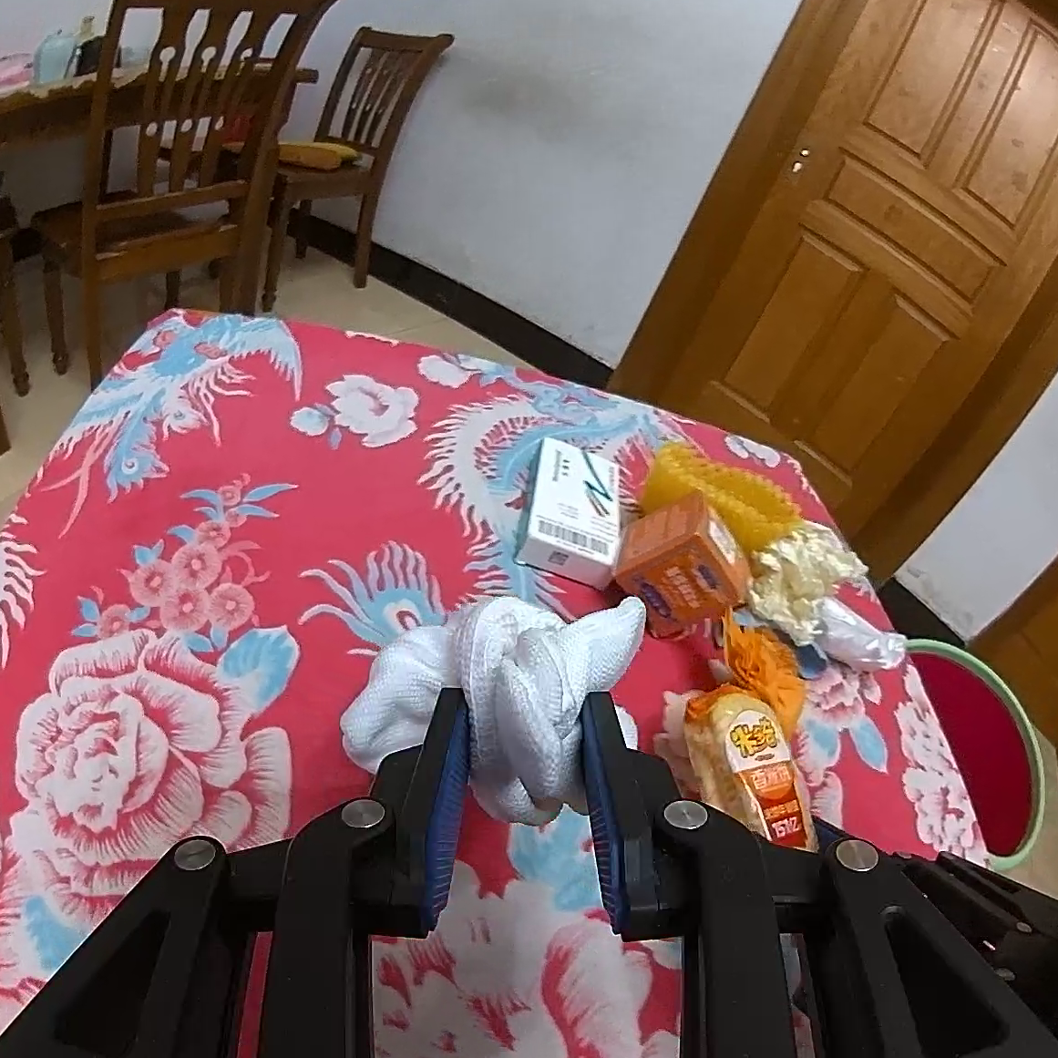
**Does the orange carton at pixel (682, 559) have a width larger than 2.7 centimeters? Return a boolean.**
True

**What's the range from the camera to the orange carton at pixel (682, 559)? A rough figure will do.**
25 centimeters

**How wide is the white box, so I know how far to open the claw? A rough figure will do.**
5 centimeters

**What's the depth to the knotted white cloth? A rough figure will do.**
11 centimeters

**Please report the distance between the lens and the white box. A rough figure will do.**
28 centimeters

